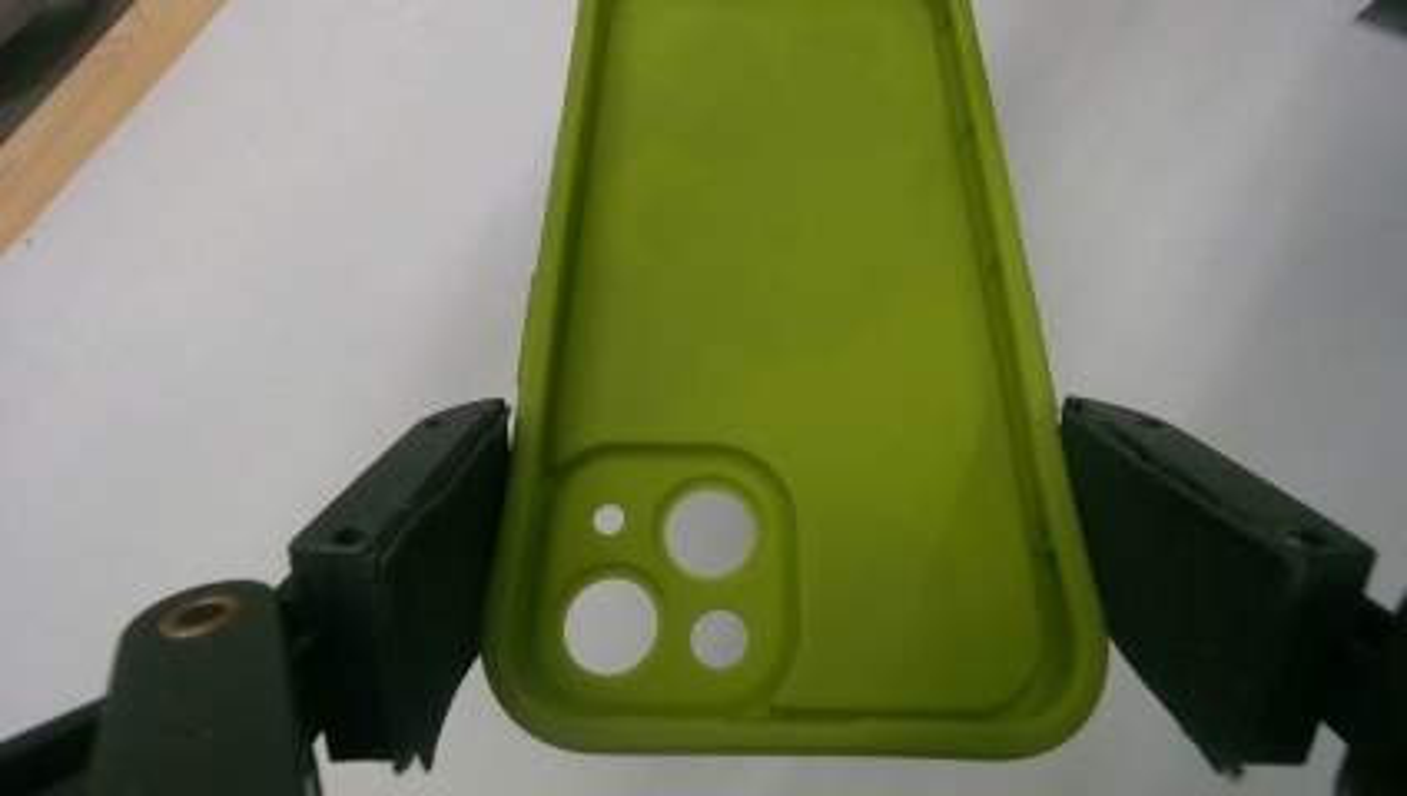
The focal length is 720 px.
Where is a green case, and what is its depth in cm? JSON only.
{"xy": [784, 356], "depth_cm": 9.9}
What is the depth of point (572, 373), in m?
0.098
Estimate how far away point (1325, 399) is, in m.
0.178
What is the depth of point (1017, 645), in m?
0.083
